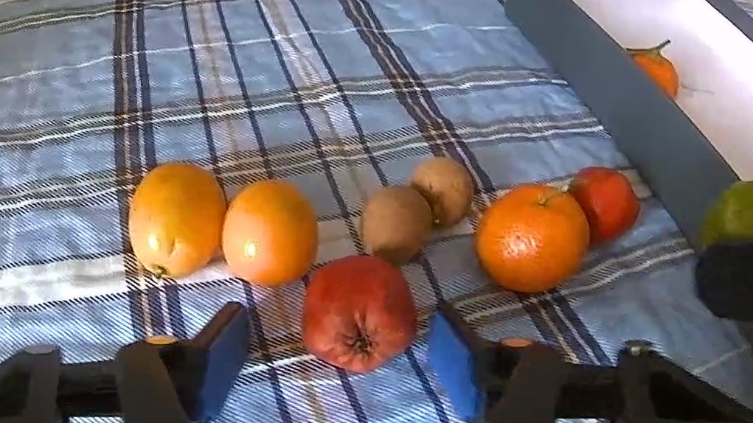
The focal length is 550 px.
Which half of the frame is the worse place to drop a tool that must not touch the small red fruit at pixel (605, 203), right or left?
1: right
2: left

1

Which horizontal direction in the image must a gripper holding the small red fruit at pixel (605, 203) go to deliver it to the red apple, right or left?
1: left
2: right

1

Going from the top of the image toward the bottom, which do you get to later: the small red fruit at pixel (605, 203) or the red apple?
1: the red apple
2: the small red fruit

1

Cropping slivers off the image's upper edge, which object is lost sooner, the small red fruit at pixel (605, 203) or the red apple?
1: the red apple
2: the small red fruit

2

